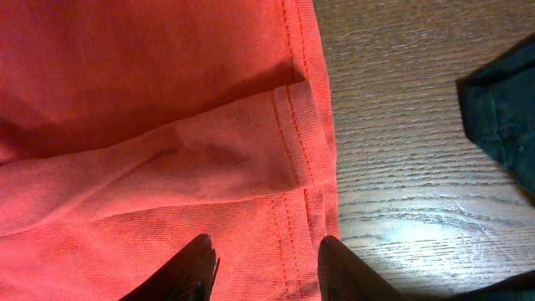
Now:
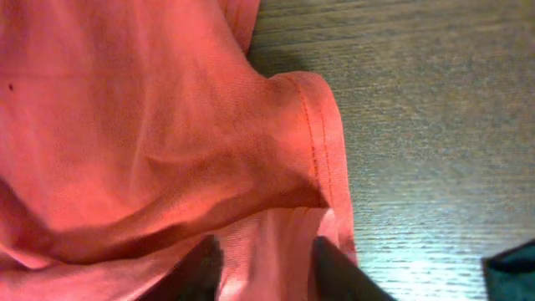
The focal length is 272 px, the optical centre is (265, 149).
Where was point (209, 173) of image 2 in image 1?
[161, 28]
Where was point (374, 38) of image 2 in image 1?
out of view
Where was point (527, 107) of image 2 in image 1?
out of view
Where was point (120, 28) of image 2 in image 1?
out of view
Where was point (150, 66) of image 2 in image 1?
out of view
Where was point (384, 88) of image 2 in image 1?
out of view
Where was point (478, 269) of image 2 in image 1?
[453, 93]
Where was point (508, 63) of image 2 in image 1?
out of view
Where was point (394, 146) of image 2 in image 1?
out of view
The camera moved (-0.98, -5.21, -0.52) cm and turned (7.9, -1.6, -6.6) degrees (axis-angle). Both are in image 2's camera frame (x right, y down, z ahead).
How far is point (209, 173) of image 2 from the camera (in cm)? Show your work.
In image 1: (161, 28)
Lens distortion: small
Corrected for the turn = (161, 28) rotated by (-7.9, 1.6, 6.6) degrees = (186, 62)
Parallax in y = 62 − 173 = -111 px
Pixels from centre = 62 − 149 = -87 px
Depth = (focal length × move down − pixels from centre × move ahead) / parallax = (272 × (-5.21) − (-87) × (-0.52)) / (-111) = (-1417.12 − 45.24) / (-111) = -1462.36 / (-111) = 13.2 cm
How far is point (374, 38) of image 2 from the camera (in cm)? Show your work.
In image 1: out of view, so can't triangulate
Depth by eye ≈ 11.9 cm
